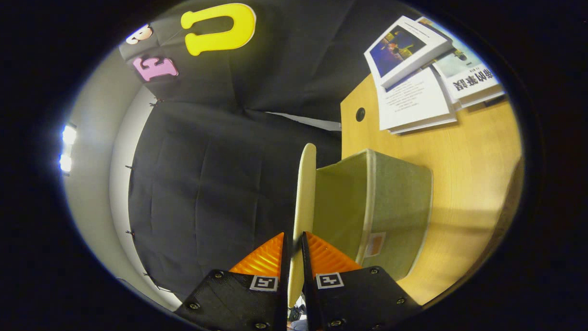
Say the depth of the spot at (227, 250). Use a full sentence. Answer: Measured from the camera, the spot at (227, 250) is 81 centimeters away.
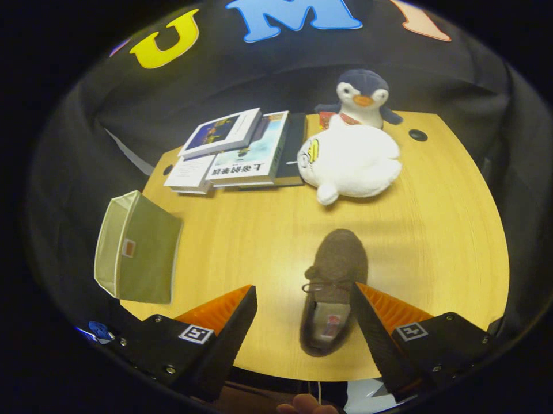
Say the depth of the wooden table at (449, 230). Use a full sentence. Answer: Measured from the camera, the wooden table at (449, 230) is 24 centimeters away.
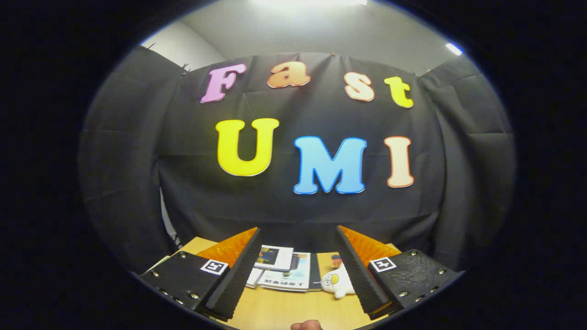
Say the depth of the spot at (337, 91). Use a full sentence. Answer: Measured from the camera, the spot at (337, 91) is 71 centimeters away.
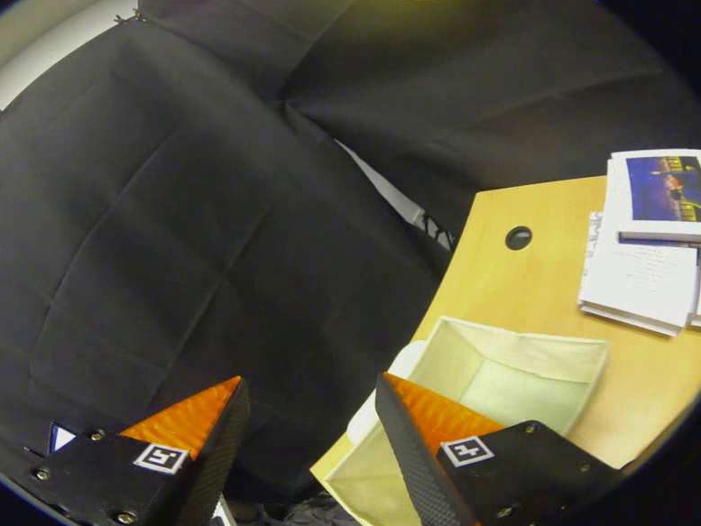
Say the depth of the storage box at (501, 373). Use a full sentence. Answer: Measured from the camera, the storage box at (501, 373) is 37 centimeters away.
